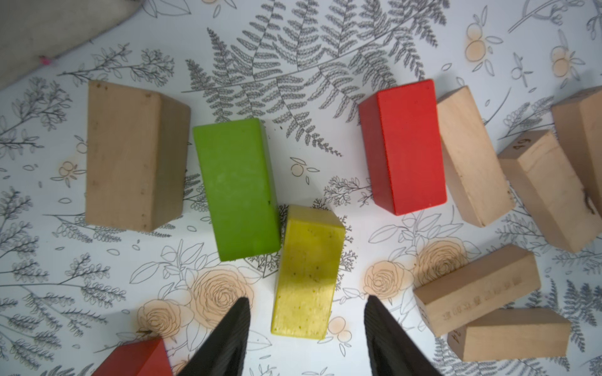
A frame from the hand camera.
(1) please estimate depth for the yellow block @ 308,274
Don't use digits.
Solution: four inches
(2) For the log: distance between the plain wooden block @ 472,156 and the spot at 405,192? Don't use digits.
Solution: two inches
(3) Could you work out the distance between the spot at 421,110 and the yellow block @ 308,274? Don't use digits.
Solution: four inches
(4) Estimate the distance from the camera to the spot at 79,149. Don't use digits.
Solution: five inches
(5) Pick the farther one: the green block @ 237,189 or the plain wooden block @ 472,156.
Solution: the plain wooden block
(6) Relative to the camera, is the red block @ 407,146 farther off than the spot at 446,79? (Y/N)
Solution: N
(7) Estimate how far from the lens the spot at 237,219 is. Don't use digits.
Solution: four inches
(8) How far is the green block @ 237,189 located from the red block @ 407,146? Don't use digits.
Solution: three inches
